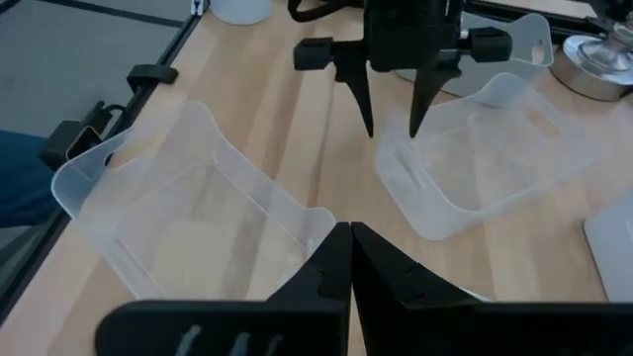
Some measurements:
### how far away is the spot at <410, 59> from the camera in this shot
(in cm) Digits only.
23.4

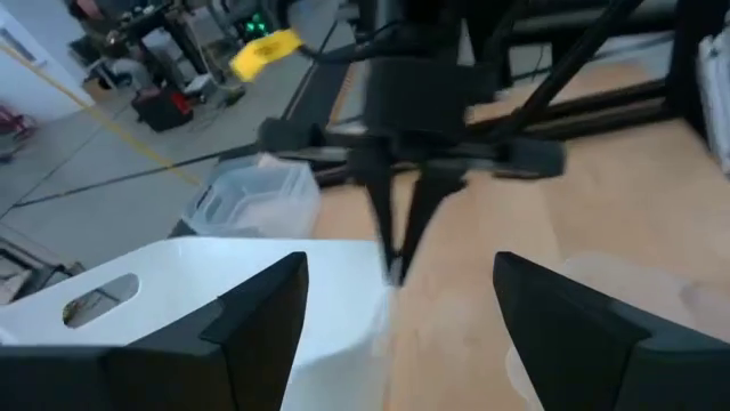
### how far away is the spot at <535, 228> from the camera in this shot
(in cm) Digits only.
45.2

